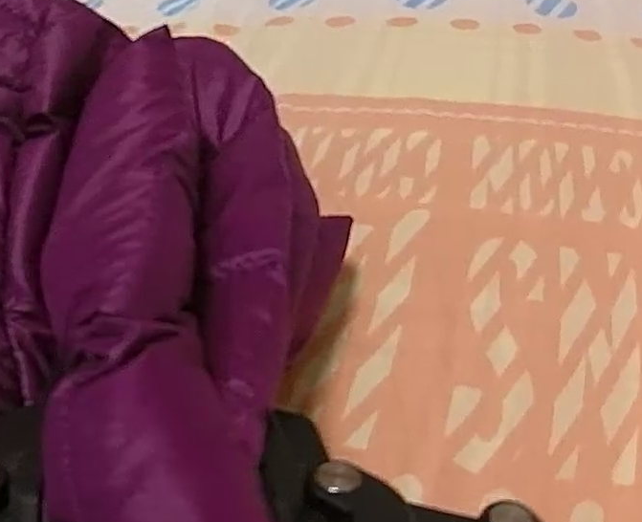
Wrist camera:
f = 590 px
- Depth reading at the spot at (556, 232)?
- 18.8 cm
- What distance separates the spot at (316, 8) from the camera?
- 29.8 cm
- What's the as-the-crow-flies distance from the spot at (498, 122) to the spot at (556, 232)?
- 5.9 cm
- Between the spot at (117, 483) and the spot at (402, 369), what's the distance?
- 11.3 cm
